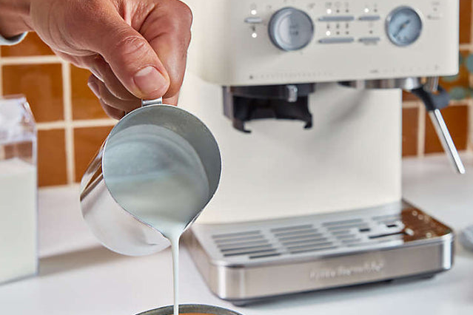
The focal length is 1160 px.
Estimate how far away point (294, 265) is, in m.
1.151
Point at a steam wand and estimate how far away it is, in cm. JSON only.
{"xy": [439, 120], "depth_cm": 123.2}
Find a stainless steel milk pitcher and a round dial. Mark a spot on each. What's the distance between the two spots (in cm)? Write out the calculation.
Stainless steel milk pitcher: at (108, 206), depth ~ 90.4 cm
Round dial: at (290, 29), depth ~ 115.5 cm
Offset across the image ~ 21.6 cm
Depth offset = 115.5 - 90.4 = 25.1 cm
Straight-line distance = sqrt(offset across the image**2 + depth offset**2) = sqrt(21.6**2 + 25.1**2) = 33.1 cm
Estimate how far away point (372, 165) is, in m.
1.318
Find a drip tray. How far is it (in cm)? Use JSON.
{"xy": [319, 252], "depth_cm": 116.8}
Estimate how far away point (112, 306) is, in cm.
115.4
